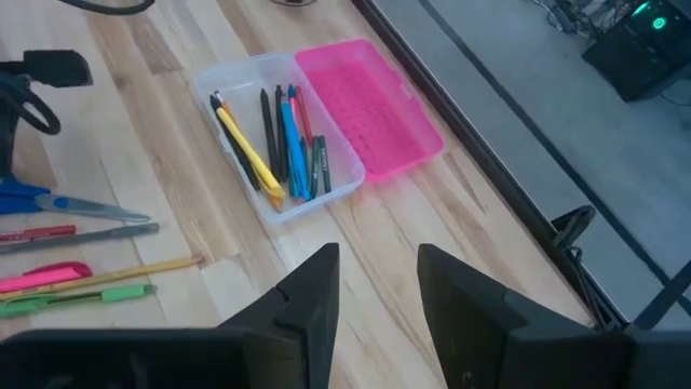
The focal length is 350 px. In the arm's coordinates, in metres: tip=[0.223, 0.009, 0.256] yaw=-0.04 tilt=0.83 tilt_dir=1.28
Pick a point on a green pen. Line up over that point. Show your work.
Green pen: at (17, 307)
Going straight down, the gripper lands at: (283, 330)
Offset right in the picture ≈ -0.231 m
Offset up in the picture ≈ 0.012 m
Picture right, in the arm's axes = (cos(yaw), sin(yaw)) = (cos(-0.04), sin(-0.04)) = (0.999, -0.040)
Picture up, in the arm's axes = (-sin(yaw), cos(yaw)) = (0.040, 0.999)
Move = offset right * picture right + offset up * picture up = -0.231 * (0.999, -0.040) + 0.012 * (0.040, 0.999) = (-0.230, 0.021) m
New position = tip + move = (0.223, 0.009) + (-0.230, 0.021) = (-0.007, 0.030) m
Length of the move = sqrt((-0.230)^2 + 0.021^2) = 0.231 m
Lined up to begin with (within 0.02 m)? 0.231 >= 0.02, so no
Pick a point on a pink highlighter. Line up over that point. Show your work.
Pink highlighter: at (56, 273)
Going straight down, the gripper lands at: (283, 330)
Offset right in the picture ≈ -0.209 m
Offset up in the picture ≈ 0.041 m
Picture right, in the arm's axes = (cos(yaw), sin(yaw)) = (cos(-0.04), sin(-0.04)) = (0.999, -0.040)
Picture up, in the arm's axes = (-sin(yaw), cos(yaw)) = (0.040, 0.999)
Move = offset right * picture right + offset up * picture up = -0.209 * (0.999, -0.040) + 0.041 * (0.040, 0.999) = (-0.207, 0.049) m
New position = tip + move = (0.223, 0.009) + (-0.207, 0.049) = (0.016, 0.058) m
Length of the move = sqrt((-0.207)^2 + 0.049^2) = 0.213 m
Lined up to begin with (within 0.02 m)? 0.213 >= 0.02, so no
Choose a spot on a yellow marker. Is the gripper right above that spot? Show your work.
Yellow marker: at (274, 190)
Going straight down, the gripper lands at: (283, 330)
Offset right in the picture ≈ -0.022 m
Offset up in the picture ≈ 0.147 m
Picture right, in the arm's axes = (cos(yaw), sin(yaw)) = (cos(-0.04), sin(-0.04)) = (0.999, -0.040)
Picture up, in the arm's axes = (-sin(yaw), cos(yaw)) = (0.040, 0.999)
Move = offset right * picture right + offset up * picture up = -0.022 * (0.999, -0.040) + 0.147 * (0.040, 0.999) = (-0.016, 0.148) m
New position = tip + move = (0.223, 0.009) + (-0.016, 0.148) = (0.207, 0.157) m
Length of the move = sqrt((-0.016)^2 + 0.148^2) = 0.149 m
Lined up (within 0.02 m)? 0.149 >= 0.02, so no
